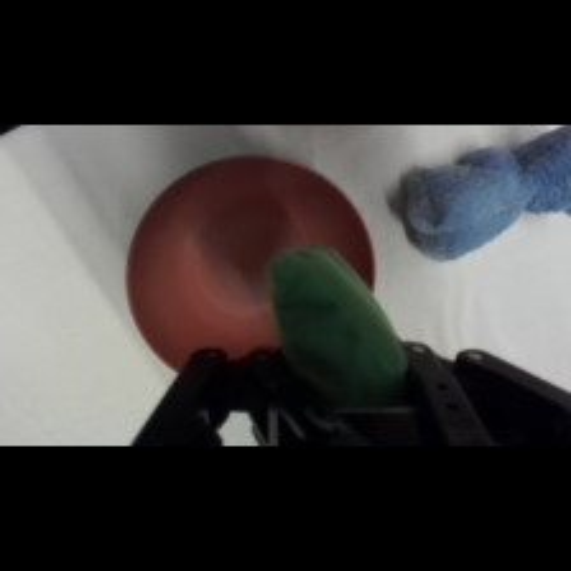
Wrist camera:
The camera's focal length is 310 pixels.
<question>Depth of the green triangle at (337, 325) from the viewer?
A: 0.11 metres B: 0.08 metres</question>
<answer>A</answer>
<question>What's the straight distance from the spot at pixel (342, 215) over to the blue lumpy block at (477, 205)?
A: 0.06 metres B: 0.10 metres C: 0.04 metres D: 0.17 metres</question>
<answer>B</answer>
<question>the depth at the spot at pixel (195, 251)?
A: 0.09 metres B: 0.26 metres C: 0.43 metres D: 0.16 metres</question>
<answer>B</answer>
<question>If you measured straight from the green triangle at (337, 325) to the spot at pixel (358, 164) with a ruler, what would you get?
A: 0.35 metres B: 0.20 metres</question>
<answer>B</answer>
